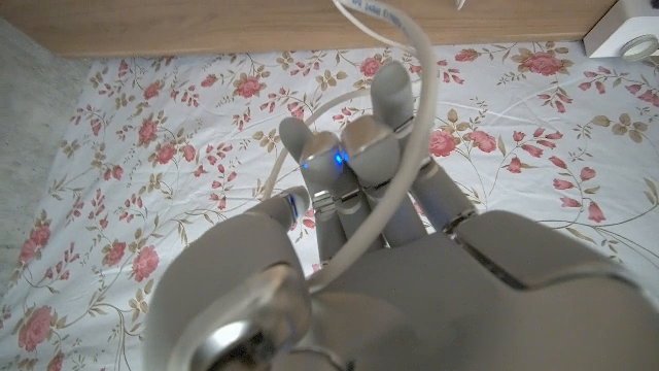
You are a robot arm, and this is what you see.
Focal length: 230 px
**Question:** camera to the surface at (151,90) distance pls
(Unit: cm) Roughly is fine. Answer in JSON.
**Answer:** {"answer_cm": 63}

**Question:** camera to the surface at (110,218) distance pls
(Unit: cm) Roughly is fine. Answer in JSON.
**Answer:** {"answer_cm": 53}

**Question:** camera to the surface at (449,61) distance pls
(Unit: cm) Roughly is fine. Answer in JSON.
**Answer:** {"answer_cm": 46}

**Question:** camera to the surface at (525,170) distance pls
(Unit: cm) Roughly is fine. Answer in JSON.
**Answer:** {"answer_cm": 36}

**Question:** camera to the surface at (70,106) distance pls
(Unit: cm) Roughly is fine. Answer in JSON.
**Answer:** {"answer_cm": 68}

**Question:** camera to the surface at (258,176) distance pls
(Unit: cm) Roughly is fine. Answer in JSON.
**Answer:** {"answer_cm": 47}

